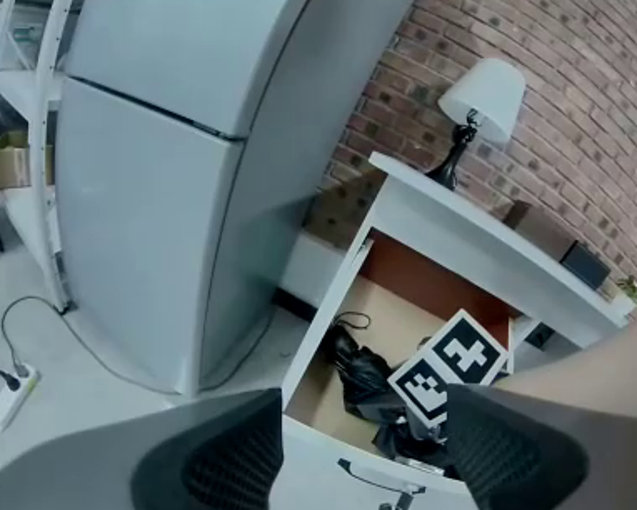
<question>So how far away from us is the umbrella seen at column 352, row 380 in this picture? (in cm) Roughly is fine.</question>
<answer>32 centimeters</answer>
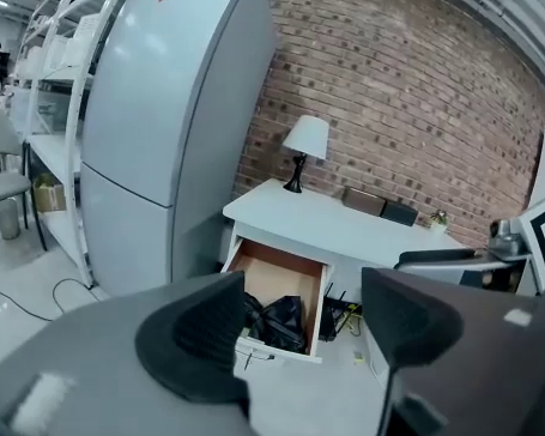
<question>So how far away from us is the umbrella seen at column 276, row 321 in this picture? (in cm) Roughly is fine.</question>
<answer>47 centimeters</answer>
